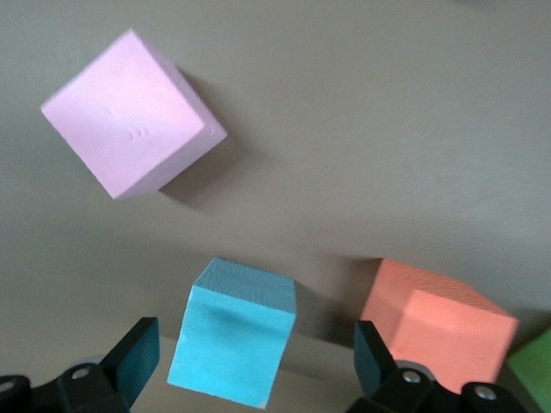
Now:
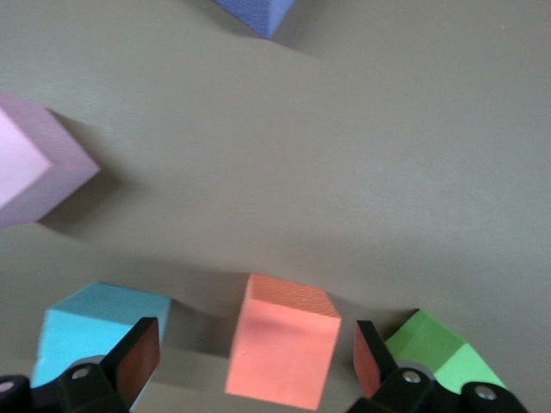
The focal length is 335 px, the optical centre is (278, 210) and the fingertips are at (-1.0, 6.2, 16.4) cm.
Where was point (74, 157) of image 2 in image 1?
[211, 119]
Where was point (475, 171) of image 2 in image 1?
out of view
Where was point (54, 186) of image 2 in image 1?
[192, 151]
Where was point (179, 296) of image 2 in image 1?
[301, 278]
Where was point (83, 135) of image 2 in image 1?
[211, 97]
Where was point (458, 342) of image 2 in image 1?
out of view
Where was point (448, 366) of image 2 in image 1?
out of view
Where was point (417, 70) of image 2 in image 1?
out of view
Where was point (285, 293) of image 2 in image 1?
[435, 284]
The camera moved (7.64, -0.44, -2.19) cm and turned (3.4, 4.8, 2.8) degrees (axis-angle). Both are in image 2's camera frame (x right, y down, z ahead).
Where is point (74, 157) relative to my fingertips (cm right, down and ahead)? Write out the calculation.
In image 1: (211, 119)
Lens distortion: small
Corrected for the turn = (211, 119) rotated by (-3.4, -4.8, -2.8) degrees = (178, 142)
Disparity in x = 178 − 74 = 104 px
Pixels from centre = 178 − 278 = -100 px
Depth = (focal length × move right − pixels from centre × move ahead) / disparity = (335 × 7.64 − (-100) × (-2.19)) / 104 = (2559.4 − 219) / 104 = 2340.4 / 104 = 22.5 cm
Right of the camera = (x − centre x) × depth / focal length = (74 − 278) × 22.5 / 335 = -13.7 cm
Down from the camera = (y − centre y) × depth / focal length = (157 − 210) × 22.5 / 335 = -3.6 cm
From the fingertips = (right, down, depth) − fingertips = (-13.7, -3.6, 22.5) − (-1.0, 6.2, 16.4) = (-12.7, -9.8, 6.1) cm
Is that point where the fingertips would close? no
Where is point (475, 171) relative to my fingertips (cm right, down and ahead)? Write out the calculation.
In image 1: out of view, so can't triangulate
Depth ≈ 26.7 cm
Right of the camera ≈ 15.9 cm
Down from the camera ≈ -3.1 cm
From the fingertips = (right, down, depth) − fingertips = (15.9, -3.1, 26.7) − (-1.0, 6.2, 16.4) = (16.9, -9.3, 10.3) cm
Is that point where the fingertips would close? no
